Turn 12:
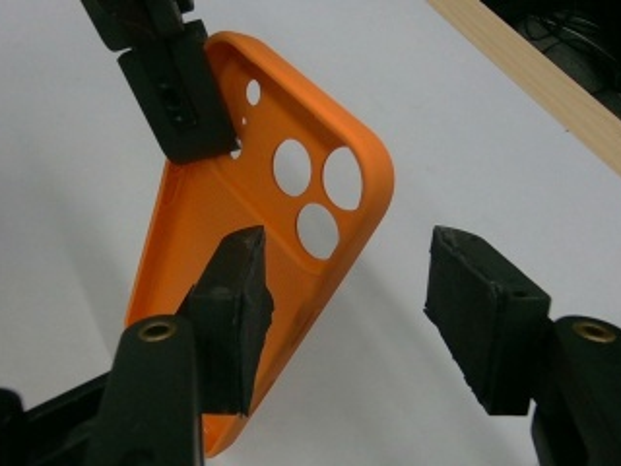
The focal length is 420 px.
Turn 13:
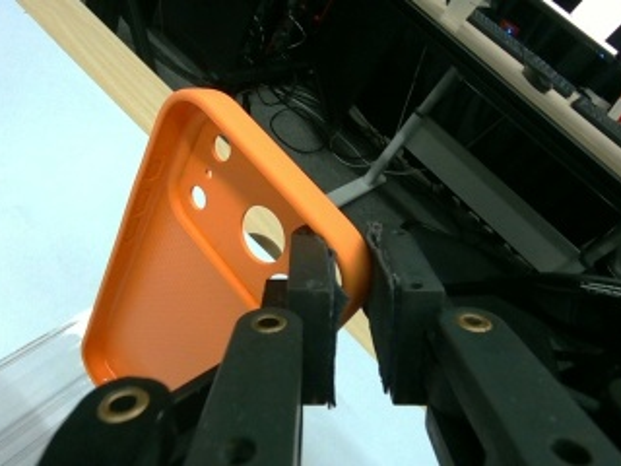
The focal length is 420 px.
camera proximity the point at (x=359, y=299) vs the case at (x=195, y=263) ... the point at (x=359, y=299)
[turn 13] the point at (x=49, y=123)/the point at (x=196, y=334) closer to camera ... the point at (x=196, y=334)
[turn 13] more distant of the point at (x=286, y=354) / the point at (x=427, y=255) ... the point at (x=427, y=255)
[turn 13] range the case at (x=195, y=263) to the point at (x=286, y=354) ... 80 millimetres
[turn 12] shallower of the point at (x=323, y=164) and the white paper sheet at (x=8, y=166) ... the point at (x=323, y=164)
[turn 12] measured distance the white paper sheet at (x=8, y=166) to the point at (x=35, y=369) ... 134 millimetres
